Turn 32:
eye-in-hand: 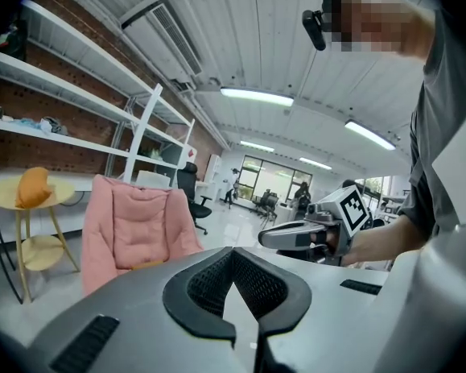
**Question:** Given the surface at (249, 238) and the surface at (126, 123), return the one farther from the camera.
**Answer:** The surface at (249, 238).

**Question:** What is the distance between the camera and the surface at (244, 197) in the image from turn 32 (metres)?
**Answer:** It's roughly 5.25 meters from the lens.

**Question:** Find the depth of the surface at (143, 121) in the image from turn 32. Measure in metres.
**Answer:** The camera is 1.22 meters from the surface at (143, 121) in the image from turn 32.

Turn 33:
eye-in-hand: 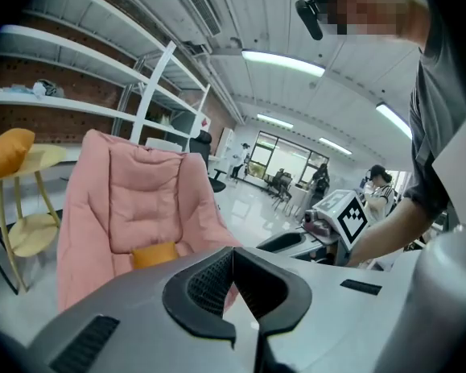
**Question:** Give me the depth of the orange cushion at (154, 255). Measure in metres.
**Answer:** About 0.40 meters.

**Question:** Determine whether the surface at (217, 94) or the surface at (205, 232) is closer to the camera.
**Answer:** I'd say the surface at (205, 232).

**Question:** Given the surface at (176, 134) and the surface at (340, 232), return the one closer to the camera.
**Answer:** Going with the surface at (340, 232).

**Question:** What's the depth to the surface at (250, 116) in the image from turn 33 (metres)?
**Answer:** 4.78 meters.

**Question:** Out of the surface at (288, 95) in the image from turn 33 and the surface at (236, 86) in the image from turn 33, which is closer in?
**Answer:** The surface at (288, 95) in the image from turn 33 is closer.

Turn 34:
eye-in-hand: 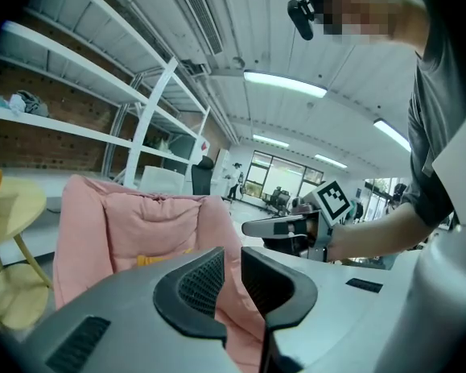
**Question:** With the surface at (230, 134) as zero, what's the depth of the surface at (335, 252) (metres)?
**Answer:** Depth difference is -4.15 meters.

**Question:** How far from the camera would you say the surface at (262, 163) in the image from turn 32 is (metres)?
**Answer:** Approximately 5.25 meters.

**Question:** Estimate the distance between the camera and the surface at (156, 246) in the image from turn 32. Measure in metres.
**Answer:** 0.66 meters or so.

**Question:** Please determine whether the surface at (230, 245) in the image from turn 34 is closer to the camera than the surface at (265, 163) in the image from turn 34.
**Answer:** yes

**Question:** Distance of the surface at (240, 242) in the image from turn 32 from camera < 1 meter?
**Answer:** no

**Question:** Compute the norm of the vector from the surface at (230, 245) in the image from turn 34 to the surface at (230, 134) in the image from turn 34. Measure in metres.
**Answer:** About 4.40 meters.

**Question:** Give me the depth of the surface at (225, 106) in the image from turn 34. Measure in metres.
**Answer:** The depth is 3.26 meters.

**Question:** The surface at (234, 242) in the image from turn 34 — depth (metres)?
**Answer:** About 0.52 meters.

